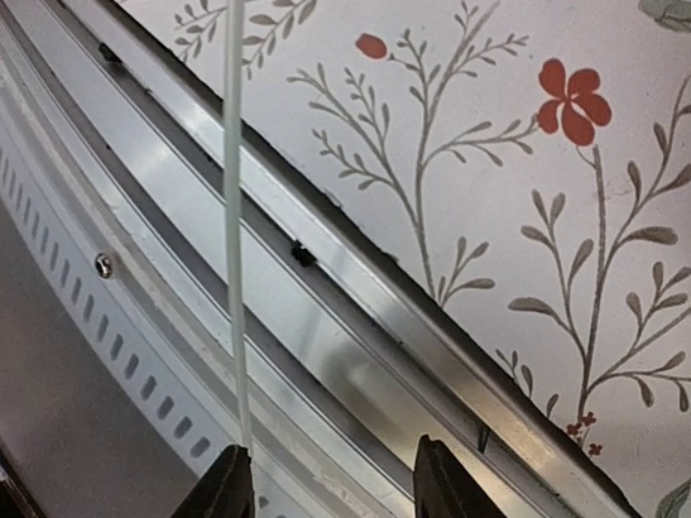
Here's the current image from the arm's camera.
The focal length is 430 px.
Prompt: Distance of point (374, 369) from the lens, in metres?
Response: 0.117m or so.

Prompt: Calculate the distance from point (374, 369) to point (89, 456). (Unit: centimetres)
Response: About 20.4cm.

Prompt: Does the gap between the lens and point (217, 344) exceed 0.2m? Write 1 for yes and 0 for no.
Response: 0

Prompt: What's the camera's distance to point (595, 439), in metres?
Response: Close to 0.096m.

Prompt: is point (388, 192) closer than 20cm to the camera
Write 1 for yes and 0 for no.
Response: 1

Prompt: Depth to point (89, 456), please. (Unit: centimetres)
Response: Depth: 20.7cm.

